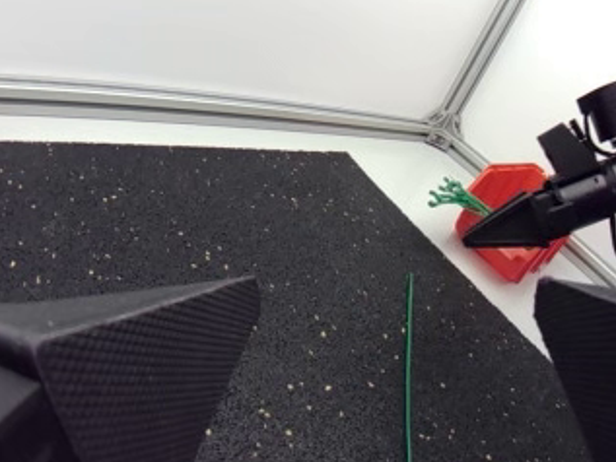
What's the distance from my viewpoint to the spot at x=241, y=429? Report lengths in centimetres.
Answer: 29.4 cm.
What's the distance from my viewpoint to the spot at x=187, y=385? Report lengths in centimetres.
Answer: 8.2 cm.
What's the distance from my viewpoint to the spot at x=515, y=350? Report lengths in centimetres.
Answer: 46.5 cm.
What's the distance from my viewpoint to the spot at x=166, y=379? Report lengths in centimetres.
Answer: 7.4 cm.
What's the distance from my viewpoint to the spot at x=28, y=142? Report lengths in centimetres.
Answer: 42.4 cm.
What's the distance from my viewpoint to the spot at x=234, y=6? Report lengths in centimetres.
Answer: 57.7 cm.
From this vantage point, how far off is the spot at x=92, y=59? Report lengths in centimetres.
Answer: 52.4 cm.
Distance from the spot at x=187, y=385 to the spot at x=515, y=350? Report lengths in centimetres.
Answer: 47.9 cm.
